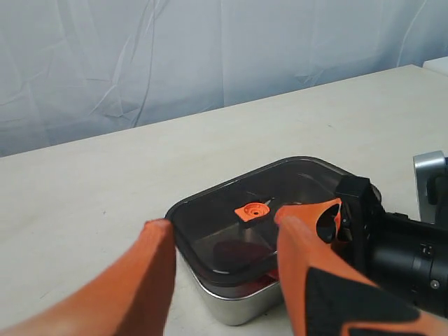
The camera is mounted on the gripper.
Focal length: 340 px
| TCP vertical move in camera frame for the box located at column 238, row 308 | Down. |
| the lid located at column 211, row 224 left-right relation to gripper | Left. |
| camera depth of the box located at column 238, row 308 | 33 cm. |
| left or right the box located at column 238, row 308 | Right. |
| the lid located at column 211, row 224 depth from viewpoint | 42 cm. |
